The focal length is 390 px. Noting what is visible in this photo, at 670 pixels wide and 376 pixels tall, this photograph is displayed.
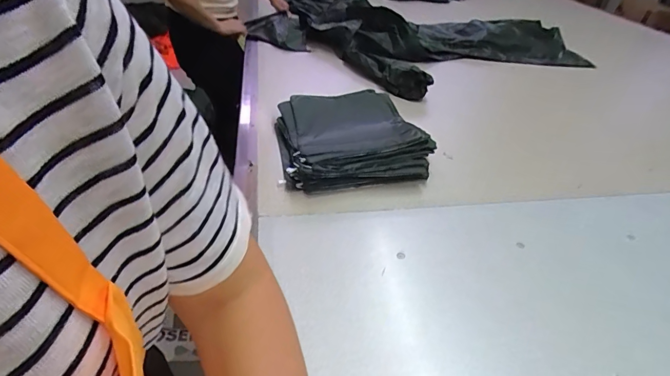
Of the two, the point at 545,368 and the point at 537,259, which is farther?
the point at 537,259

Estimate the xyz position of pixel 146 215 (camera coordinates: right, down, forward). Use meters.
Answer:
(-0.102, 0.015, 0.212)

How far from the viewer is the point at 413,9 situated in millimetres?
2261

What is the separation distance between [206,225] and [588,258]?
2.168ft

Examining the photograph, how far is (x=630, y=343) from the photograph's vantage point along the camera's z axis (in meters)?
0.536

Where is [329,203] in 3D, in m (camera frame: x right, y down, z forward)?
(-0.010, 0.030, 0.757)

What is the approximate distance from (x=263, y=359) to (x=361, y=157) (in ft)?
1.827

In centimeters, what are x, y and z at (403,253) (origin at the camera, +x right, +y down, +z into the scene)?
(11.4, 11.0, 65.1)

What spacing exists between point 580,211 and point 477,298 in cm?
33.4

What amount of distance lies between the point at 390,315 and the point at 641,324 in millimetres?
357

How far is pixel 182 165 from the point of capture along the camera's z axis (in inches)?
9.28

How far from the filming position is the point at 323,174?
750 millimetres

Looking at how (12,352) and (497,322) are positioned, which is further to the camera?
(497,322)

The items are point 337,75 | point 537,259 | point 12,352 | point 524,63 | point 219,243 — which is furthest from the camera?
point 524,63

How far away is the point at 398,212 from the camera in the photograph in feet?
2.452

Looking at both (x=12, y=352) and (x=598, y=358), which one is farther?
(x=598, y=358)

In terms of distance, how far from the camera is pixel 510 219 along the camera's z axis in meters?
0.728

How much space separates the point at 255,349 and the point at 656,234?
78.6 centimetres

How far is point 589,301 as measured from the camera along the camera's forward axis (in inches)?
22.98

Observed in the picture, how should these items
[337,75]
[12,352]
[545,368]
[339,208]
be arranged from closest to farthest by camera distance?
[12,352] < [545,368] < [339,208] < [337,75]

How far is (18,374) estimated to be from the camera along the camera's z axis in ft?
0.483

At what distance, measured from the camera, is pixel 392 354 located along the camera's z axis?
0.523m

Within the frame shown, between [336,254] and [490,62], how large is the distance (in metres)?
1.134
